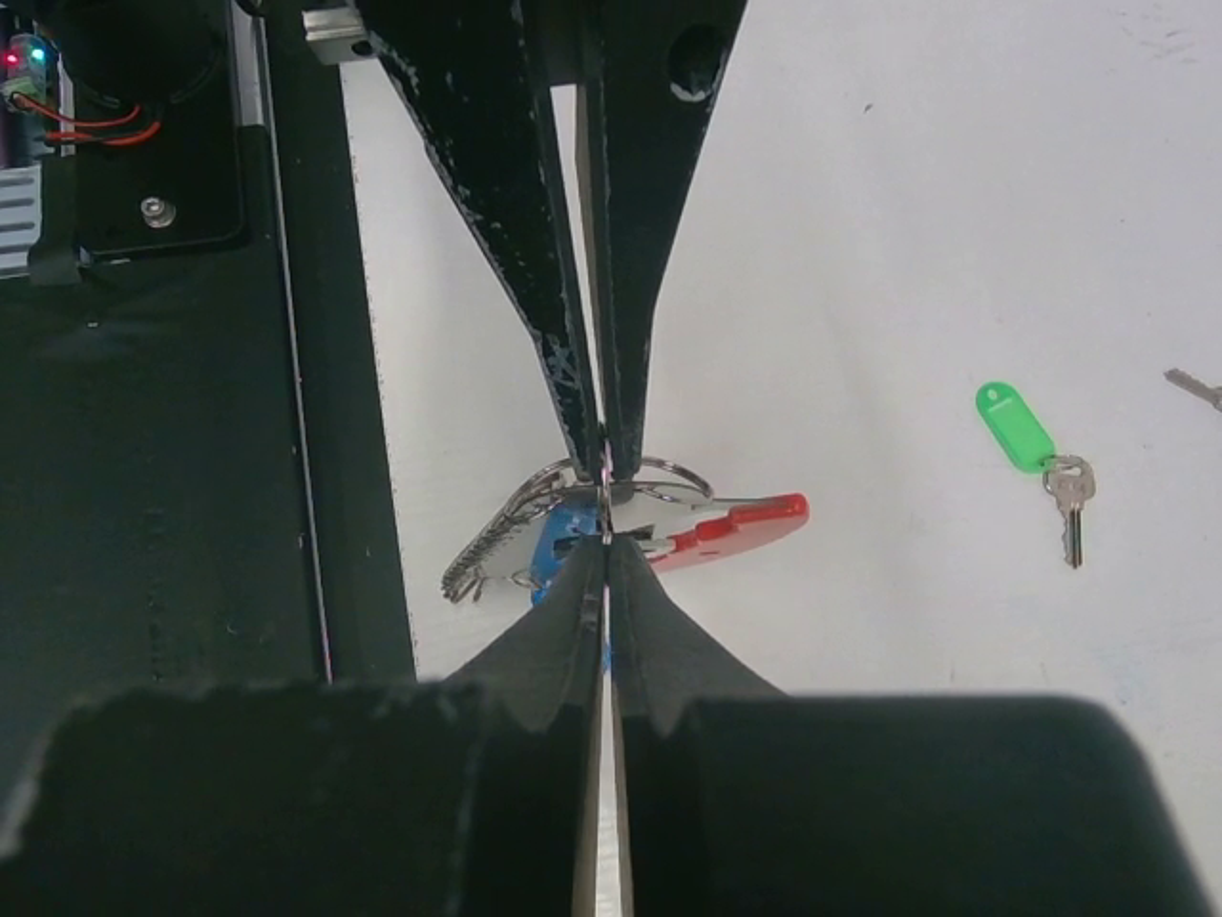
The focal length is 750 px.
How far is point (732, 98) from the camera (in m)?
0.390
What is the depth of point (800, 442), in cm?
34.3
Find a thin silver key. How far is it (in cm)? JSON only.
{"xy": [1066, 478], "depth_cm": 35.0}
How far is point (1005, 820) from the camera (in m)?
0.030
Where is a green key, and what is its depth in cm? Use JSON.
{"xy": [1003, 409], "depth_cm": 35.4}
